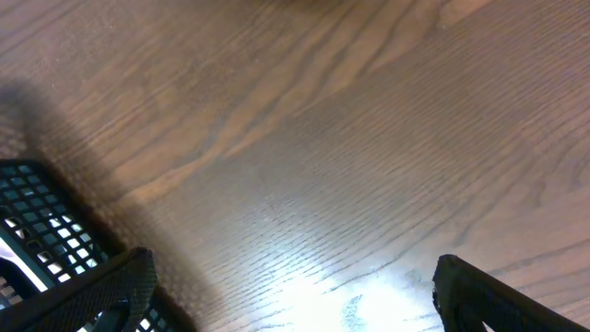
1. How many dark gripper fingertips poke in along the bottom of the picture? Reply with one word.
Two
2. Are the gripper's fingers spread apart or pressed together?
The gripper's fingers are spread wide apart.
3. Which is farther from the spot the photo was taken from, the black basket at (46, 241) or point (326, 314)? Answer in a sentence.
Point (326, 314) is deeper.
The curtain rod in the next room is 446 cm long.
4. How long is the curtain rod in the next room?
446 cm
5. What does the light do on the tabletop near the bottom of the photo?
It makes a bright, glaring reflection
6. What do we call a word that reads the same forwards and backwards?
A word that reads the same in both directions is called a palindrome.
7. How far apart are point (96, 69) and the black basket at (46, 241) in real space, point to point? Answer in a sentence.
The distance is about 158 mm.
